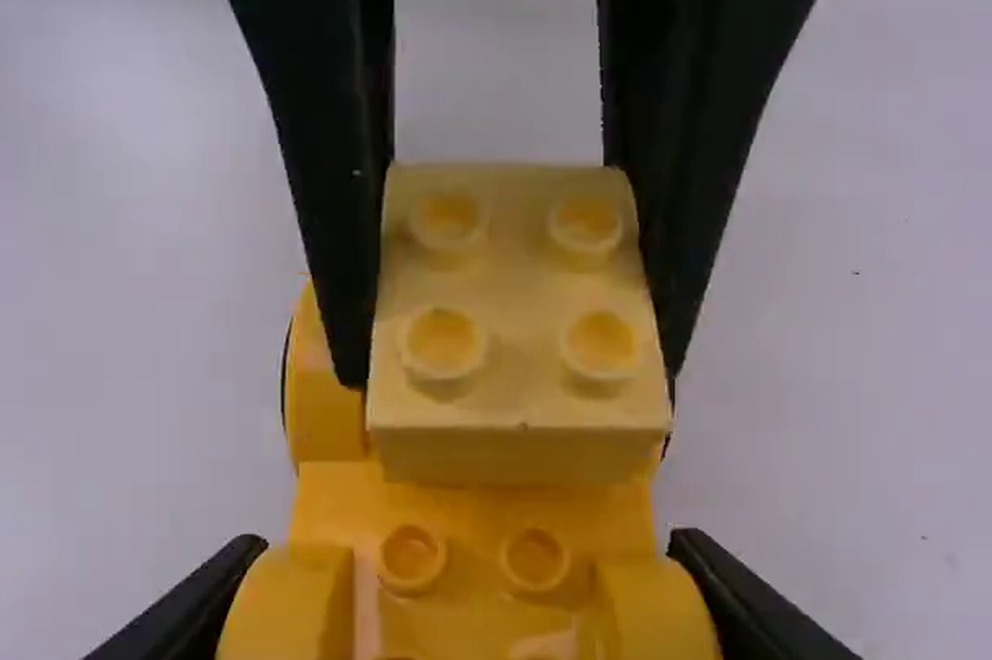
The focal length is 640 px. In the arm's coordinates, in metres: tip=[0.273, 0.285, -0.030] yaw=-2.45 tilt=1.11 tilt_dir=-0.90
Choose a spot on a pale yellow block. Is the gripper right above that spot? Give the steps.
Pale yellow block: at (518, 311)
Going straight down, the gripper lands at: (475, 569)
Offset right in the picture ≈ 0.004 m
Offset up in the picture ≈ 0.017 m
Picture right, in the arm's axes = (cos(yaw), sin(yaw)) = (cos(-2.45), sin(-2.45)) = (-0.770, -0.638)
Picture up, in the arm's axes = (-sin(yaw), cos(yaw)) = (0.638, -0.770)
Move = offset right * picture right + offset up * picture up = 0.004 * (-0.770, -0.638) + 0.017 * (0.638, -0.770) = (0.008, -0.016) m
New position = tip + move = (0.273, 0.285) + (0.008, -0.016) = (0.281, 0.269) m
Length of the move = sqrt(0.008^2 + (-0.016)^2) = 0.018 m
Lined up (within 0.02 m)? 0.018 < 0.02, so yes
